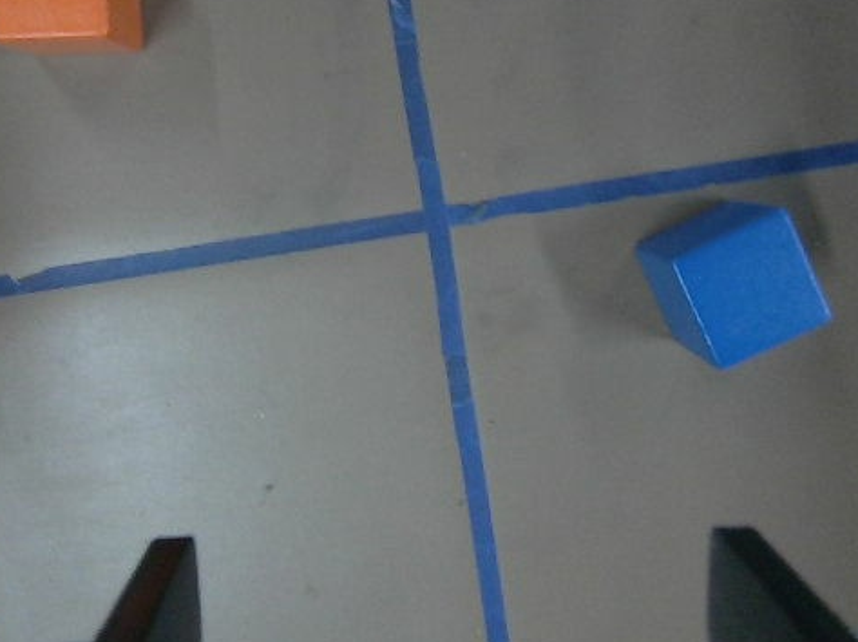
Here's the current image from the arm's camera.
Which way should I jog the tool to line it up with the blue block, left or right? Right
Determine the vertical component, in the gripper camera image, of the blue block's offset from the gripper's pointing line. Up 2.9 cm
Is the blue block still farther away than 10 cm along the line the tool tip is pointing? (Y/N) Y
